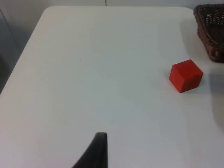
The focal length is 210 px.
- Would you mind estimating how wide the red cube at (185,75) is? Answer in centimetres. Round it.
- roughly 7 centimetres
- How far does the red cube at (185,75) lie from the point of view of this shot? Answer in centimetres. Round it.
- 47 centimetres, roughly.
